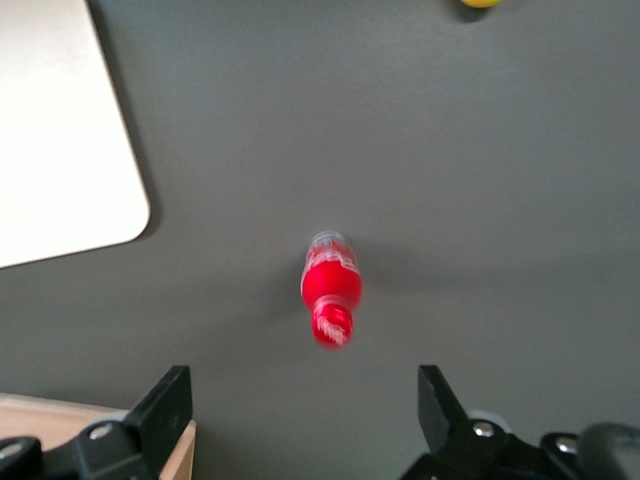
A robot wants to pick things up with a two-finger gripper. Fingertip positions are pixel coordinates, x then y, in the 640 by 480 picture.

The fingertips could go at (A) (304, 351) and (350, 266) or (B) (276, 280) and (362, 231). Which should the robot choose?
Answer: A

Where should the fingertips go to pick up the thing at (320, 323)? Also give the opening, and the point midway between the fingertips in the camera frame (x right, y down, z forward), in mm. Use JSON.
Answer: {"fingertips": [[296, 304], [366, 297]], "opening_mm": 50, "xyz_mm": [5, 43, 272]}

